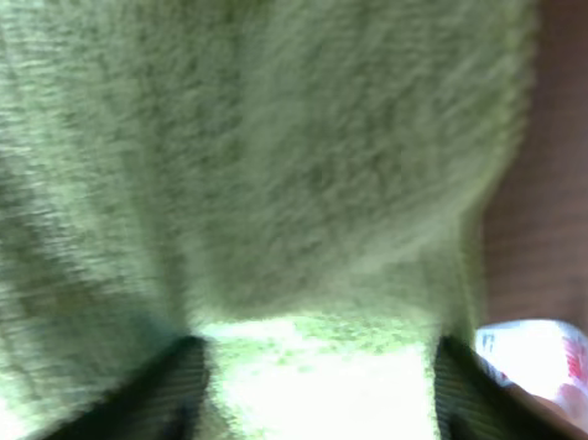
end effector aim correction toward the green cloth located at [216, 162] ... 1.8 centimeters to the left, then 5.0 centimeters up.
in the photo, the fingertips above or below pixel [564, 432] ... Above.
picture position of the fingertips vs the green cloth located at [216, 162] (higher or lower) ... Lower.
